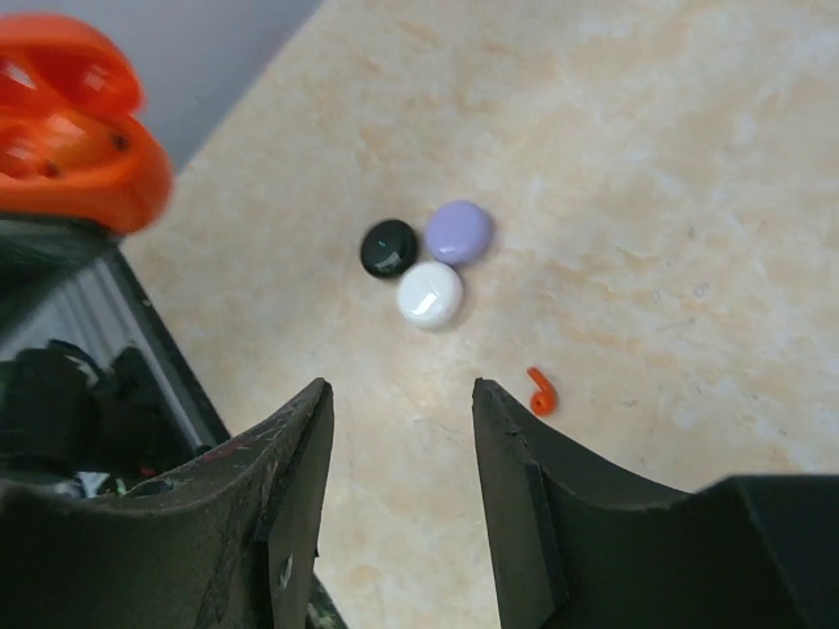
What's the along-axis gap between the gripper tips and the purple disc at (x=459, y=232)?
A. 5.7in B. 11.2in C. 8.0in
C.
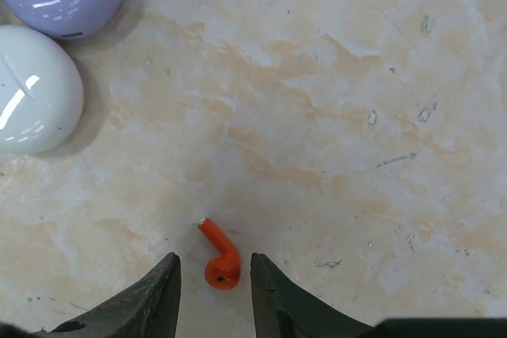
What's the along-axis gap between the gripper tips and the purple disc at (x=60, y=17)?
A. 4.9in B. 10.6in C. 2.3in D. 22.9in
C.
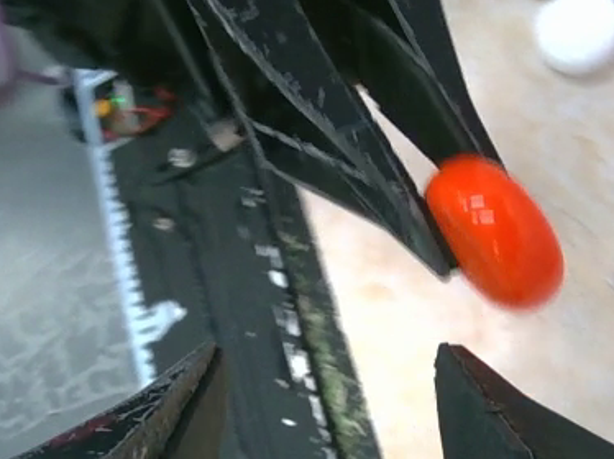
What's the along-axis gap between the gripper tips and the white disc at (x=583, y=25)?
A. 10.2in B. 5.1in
A.
